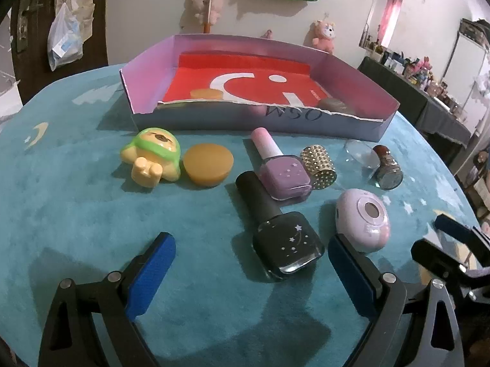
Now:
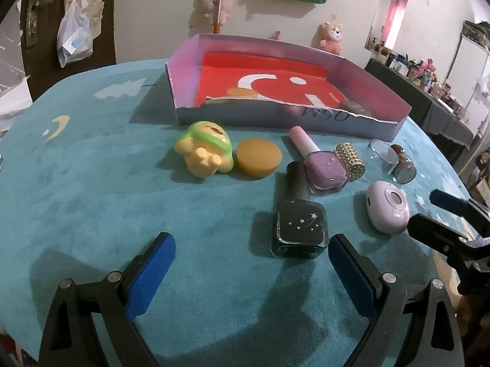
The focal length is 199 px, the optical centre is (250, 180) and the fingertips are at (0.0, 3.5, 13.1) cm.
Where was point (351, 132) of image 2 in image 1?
[329, 131]
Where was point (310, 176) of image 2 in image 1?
[265, 185]
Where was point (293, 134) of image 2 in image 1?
[255, 137]
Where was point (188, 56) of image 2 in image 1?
[158, 59]
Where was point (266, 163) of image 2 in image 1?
[215, 171]
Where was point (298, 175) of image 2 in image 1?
[254, 184]
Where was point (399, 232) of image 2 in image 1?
[372, 251]
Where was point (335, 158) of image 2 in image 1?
[298, 164]
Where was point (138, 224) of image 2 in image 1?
[87, 233]
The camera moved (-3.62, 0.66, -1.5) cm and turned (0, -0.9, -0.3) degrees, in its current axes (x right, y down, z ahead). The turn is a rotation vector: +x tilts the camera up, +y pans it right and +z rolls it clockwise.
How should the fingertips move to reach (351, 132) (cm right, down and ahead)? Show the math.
In image 1: (329, 131)
Lens distortion: too large to triangulate
Depth by eye ≈ 22.6 cm
Right of the camera ≈ 13.0 cm
Down from the camera ≈ -6.2 cm
From the fingertips = (right, down, depth) - fingertips = (13.0, -6.2, 22.6) - (0.0, 3.5, 13.1) = (13.0, -9.7, 9.5) cm
Would the fingertips close on that exact spot? no
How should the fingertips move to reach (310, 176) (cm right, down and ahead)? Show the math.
In image 1: (265, 185)
Lens distortion: small
Without the rotation = (265, 185) rotated by (0, 0.9, 0.3) degrees = (268, 185)
Parallax in x = 268 - 310 = -42 px
Pixels from centre = 268 - 250 = 18 px
Depth = (focal length * move right - pixels from centre * move ahead) / parallax = (199 * (-3.62) - 18 * (-1.5)) / (-42) = (-720.38 - (-27)) / (-42) = -693.38 / (-42) = 16.5 cm
Right of the camera = (x - centre x) * depth / focal length = (310 - 250) * 16.5 / 199 = 5.0 cm
Down from the camera = (y - centre y) * depth / focal length = (176 - 180) * 16.5 / 199 = -0.3 cm
From the fingertips = (right, down, depth) - fingertips = (5.0, -0.3, 16.5) - (0.0, 3.5, 13.1) = (5.0, -3.8, 3.4) cm
Would the fingertips close on that exact spot? no
